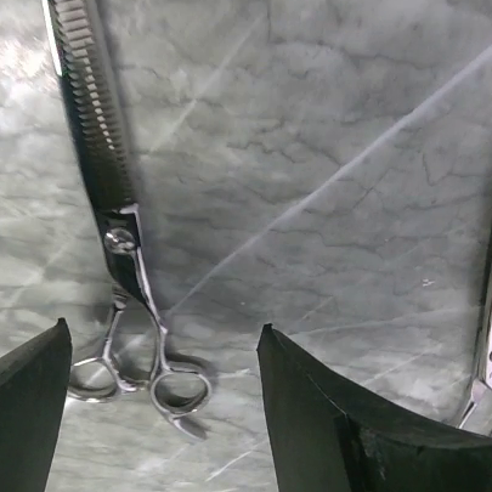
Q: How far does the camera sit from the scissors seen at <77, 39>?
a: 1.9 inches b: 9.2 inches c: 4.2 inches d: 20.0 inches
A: c: 4.2 inches
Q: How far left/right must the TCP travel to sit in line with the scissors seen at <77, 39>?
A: 0.7 inches left
